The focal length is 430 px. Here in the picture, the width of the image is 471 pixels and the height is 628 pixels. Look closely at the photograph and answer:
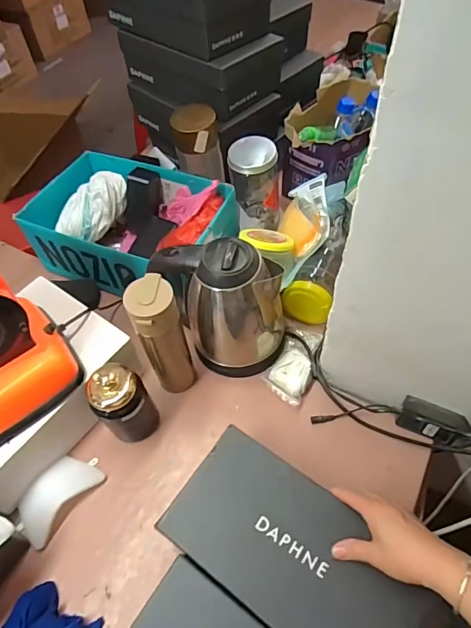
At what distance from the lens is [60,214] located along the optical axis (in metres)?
0.854

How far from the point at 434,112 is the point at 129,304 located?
385mm

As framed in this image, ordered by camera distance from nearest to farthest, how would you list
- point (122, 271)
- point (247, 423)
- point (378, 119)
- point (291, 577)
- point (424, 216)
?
1. point (378, 119)
2. point (424, 216)
3. point (291, 577)
4. point (247, 423)
5. point (122, 271)

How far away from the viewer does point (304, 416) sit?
0.679 metres

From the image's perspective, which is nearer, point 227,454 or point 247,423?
point 227,454

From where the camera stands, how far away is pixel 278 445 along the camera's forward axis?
2.171 feet

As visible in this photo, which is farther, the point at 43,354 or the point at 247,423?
the point at 247,423

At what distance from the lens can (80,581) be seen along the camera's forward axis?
57.7cm

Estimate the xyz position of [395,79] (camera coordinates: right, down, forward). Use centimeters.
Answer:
(11.8, -17.3, 31.5)

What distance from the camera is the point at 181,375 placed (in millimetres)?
698

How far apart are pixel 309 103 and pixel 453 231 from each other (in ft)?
2.223

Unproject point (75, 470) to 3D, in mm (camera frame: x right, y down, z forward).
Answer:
(-241, 235, 644)

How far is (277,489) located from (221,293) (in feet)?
0.898

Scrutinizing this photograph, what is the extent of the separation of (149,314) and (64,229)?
16.10 inches

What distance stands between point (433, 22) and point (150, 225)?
647mm

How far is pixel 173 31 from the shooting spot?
30.05 inches

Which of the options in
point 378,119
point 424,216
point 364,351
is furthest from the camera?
point 364,351

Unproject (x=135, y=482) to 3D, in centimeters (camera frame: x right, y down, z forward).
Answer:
(-15.0, 25.4, 64.3)

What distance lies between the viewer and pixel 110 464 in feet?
2.158

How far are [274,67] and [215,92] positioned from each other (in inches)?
6.27

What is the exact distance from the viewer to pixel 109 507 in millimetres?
628

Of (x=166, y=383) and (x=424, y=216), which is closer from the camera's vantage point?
(x=424, y=216)

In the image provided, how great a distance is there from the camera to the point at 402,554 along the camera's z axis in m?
0.435
